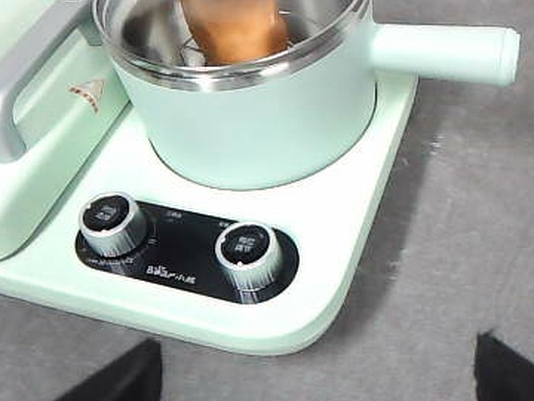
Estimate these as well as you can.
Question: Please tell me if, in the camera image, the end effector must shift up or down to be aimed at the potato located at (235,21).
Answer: Up

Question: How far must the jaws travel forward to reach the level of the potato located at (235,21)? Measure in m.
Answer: 0.282 meters

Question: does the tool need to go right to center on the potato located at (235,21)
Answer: No

